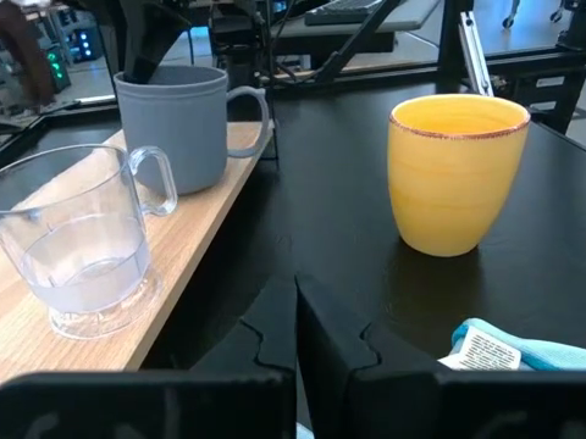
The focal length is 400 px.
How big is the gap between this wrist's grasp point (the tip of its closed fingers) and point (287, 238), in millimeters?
246

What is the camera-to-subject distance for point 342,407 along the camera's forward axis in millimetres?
66

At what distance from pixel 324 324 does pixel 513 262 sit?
0.941 ft

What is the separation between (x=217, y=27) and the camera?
24.82 inches

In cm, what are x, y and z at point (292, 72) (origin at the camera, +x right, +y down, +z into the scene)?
(-0.4, -28.6, 77.3)

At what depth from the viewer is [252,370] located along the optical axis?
0.187 feet

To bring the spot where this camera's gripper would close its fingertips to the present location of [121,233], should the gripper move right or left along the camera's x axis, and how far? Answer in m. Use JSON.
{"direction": "left", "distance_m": 0.089}

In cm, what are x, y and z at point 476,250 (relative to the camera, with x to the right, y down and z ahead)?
(14.6, 2.5, 32.8)

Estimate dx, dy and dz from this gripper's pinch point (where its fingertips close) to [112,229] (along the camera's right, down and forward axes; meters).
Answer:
(-0.091, -0.015, 0.081)

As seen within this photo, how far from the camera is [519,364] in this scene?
0.619 ft

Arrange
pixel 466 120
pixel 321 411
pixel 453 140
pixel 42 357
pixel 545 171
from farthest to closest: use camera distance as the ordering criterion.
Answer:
1. pixel 545 171
2. pixel 466 120
3. pixel 453 140
4. pixel 42 357
5. pixel 321 411

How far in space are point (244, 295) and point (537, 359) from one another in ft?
0.604

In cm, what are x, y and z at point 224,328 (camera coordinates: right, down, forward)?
(-4.9, 7.6, 27.2)

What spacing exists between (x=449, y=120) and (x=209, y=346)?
9.73 inches

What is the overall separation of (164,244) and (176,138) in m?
0.077

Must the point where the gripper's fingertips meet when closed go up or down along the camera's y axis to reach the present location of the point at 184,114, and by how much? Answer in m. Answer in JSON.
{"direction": "up", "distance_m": 0.095}

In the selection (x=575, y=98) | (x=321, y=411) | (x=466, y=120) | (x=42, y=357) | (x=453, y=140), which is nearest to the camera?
(x=321, y=411)

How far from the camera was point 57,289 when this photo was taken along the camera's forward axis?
18.9 cm

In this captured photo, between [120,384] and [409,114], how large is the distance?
0.312m

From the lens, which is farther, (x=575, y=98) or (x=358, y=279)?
(x=575, y=98)

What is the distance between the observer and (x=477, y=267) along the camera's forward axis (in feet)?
1.022

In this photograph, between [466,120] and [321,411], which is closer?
[321,411]

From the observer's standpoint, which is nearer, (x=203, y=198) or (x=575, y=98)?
(x=203, y=198)

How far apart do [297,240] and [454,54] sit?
54.5cm

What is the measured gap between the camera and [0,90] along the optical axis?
13.102 ft

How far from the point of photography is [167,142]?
0.278 meters

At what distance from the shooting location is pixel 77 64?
5199 mm
